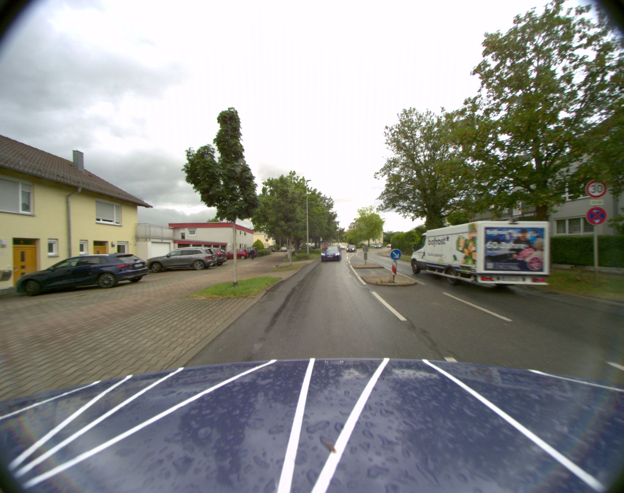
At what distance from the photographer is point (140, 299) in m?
7.02

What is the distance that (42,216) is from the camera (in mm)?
11061

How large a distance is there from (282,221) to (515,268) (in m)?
13.3

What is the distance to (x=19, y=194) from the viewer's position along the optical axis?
10.2 m

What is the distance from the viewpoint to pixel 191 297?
7.28 meters

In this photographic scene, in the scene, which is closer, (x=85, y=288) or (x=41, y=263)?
(x=85, y=288)

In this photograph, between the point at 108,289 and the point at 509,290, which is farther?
the point at 108,289

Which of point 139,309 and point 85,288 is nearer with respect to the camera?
point 139,309

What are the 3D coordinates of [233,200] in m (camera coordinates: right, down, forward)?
(-2.82, -1.70, 7.78)

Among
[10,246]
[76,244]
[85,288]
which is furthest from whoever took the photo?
[76,244]

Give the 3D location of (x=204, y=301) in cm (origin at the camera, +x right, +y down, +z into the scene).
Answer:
(-321, 156, 649)

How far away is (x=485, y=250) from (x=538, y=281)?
1.32m

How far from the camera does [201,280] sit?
1185 cm

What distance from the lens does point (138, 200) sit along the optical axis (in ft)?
57.1

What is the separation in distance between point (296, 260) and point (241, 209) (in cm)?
1670

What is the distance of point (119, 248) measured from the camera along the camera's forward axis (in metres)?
16.7

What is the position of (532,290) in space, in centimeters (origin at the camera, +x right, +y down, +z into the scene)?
(566, 108, 565)

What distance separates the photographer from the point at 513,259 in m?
5.63

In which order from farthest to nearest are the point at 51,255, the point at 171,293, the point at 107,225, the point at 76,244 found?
1. the point at 107,225
2. the point at 76,244
3. the point at 51,255
4. the point at 171,293

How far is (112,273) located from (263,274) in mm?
7131

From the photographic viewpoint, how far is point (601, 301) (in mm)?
6593

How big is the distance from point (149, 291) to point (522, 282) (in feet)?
39.4

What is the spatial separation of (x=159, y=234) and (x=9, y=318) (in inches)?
573
